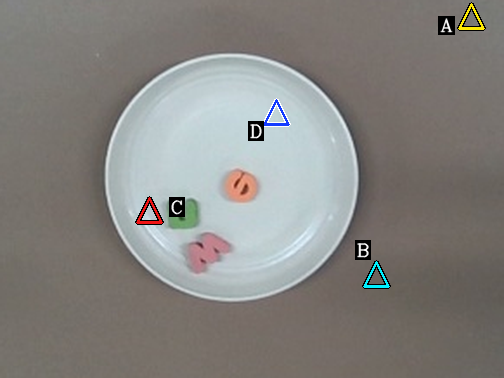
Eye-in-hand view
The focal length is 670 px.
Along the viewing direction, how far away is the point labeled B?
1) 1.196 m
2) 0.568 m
2) 0.568 m
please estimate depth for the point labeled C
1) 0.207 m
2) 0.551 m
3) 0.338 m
2) 0.551 m
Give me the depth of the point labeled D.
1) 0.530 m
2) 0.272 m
1) 0.530 m
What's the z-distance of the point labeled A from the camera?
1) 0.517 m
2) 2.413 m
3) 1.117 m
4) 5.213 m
1) 0.517 m
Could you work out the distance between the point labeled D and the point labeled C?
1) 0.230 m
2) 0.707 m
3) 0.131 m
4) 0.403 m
3) 0.131 m
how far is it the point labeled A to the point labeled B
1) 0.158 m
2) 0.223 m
2) 0.223 m
